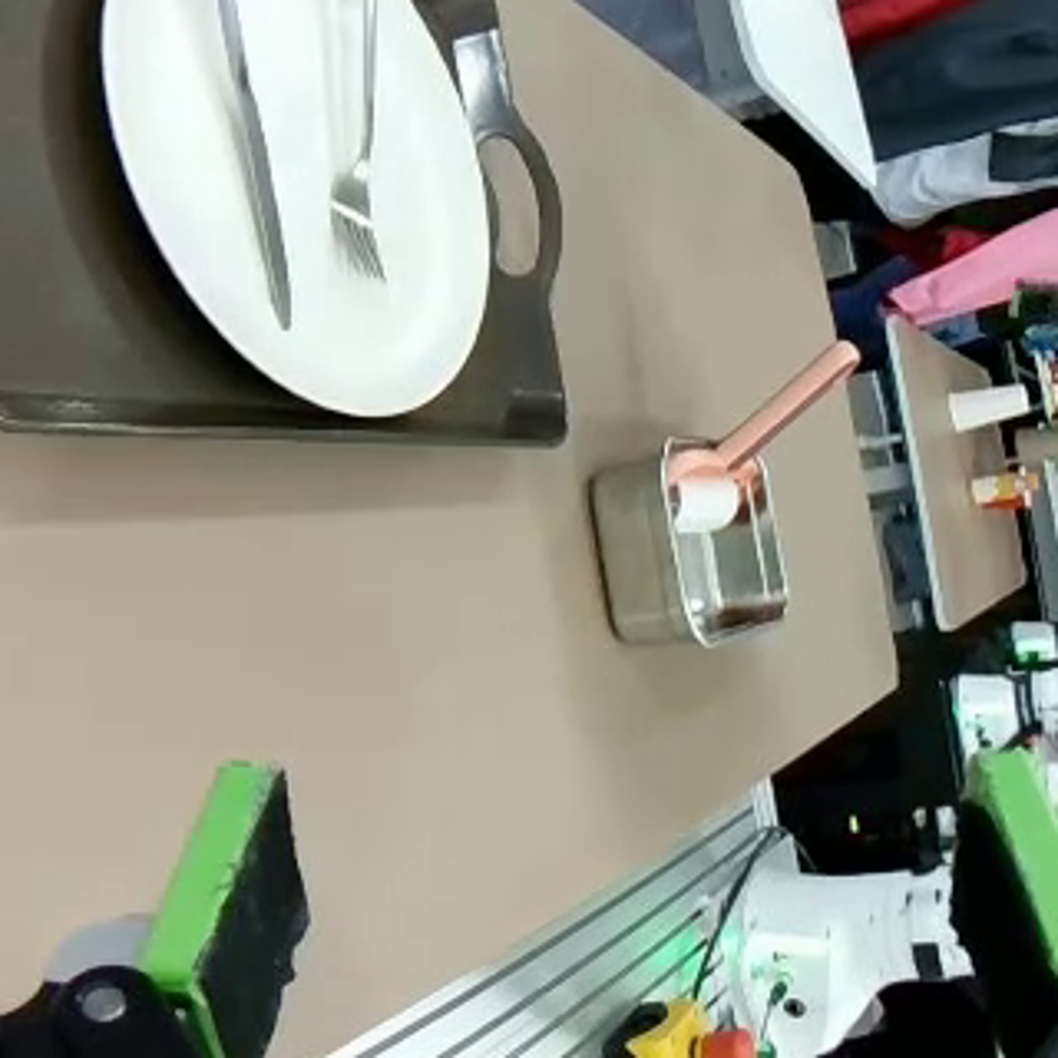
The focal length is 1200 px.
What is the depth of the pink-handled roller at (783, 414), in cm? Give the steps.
Real size ≈ 12.7 cm
Edge pixels: (689, 481), (857, 363)
Apparent size = √((857 − 689)² + (481 − 363)²) = 205 px
Distance = focal length × real size / apparent size = 1200 × 12.7 / 205 = 74.3 cm
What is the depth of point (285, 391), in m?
0.489
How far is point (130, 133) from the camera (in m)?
0.401
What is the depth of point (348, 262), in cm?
52.9
